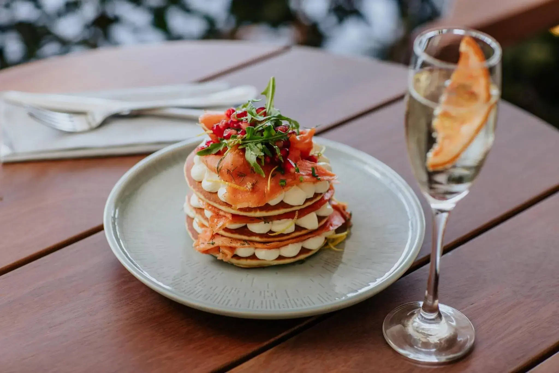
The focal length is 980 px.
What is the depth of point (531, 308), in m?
0.721
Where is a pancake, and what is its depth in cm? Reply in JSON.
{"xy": [242, 211], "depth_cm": 73.6}
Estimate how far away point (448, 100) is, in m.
0.603
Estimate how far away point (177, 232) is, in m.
0.791
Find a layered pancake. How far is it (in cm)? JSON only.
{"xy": [261, 188], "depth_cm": 73.0}
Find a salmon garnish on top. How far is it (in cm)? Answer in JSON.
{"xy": [259, 152], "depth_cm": 72.8}
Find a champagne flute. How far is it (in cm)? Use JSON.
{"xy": [445, 169], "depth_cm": 62.3}
